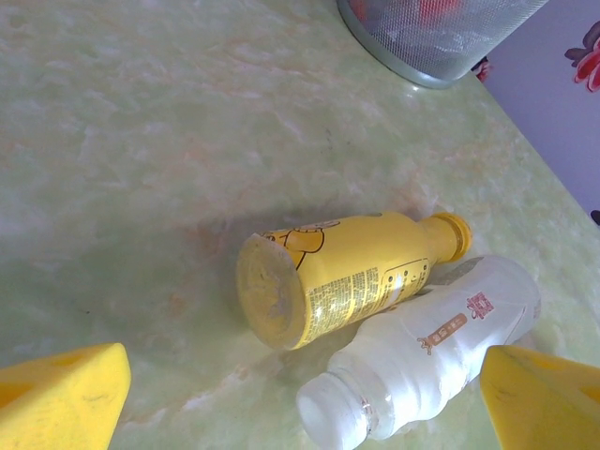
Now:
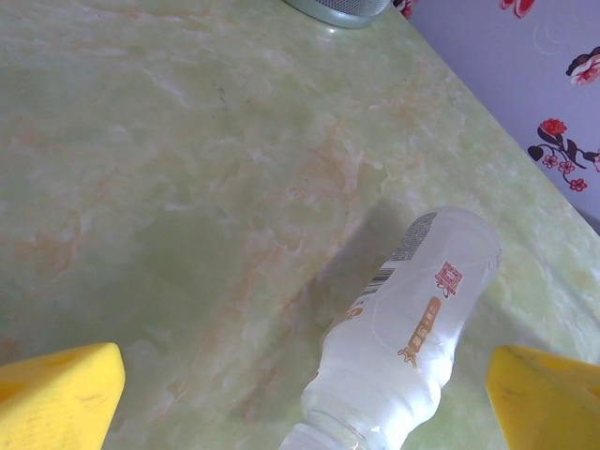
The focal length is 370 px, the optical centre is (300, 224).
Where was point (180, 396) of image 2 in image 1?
[287, 364]
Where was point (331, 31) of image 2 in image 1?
[416, 90]
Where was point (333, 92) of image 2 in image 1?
[415, 142]
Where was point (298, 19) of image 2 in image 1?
[390, 78]
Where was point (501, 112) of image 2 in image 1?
[565, 174]
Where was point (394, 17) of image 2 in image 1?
[470, 80]
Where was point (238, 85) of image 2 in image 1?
[341, 129]
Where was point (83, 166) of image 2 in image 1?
[230, 179]
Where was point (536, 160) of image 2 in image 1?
[598, 224]
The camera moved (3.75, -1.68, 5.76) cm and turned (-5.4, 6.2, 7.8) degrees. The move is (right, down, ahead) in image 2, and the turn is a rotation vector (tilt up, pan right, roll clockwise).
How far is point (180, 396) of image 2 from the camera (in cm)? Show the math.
In image 1: (287, 364)
Lens distortion: small
With the camera's turn undone = (287, 364) rotated by (5.4, -6.2, -7.8) degrees = (264, 329)
Parallax in x = 264 - 180 = 84 px
Pixels from centre = 264 - 300 = -36 px
Depth = (focal length * move right - pixels from centre * move ahead) / parallax = (370 * 3.75 - (-36) * 5.76) / 84 = (1387.5 - (-207.36)) / 84 = 1594.86 / 84 = 19.0 cm
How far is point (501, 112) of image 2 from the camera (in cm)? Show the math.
In image 1: (565, 174)
Lens distortion: small
With the camera's turn undone = (565, 174) rotated by (5.4, -6.2, -7.8) degrees = (503, 111)
Parallax in x = 503 - 501 = 2 px, too small to triangulate
Depth ≈ 55.7 cm
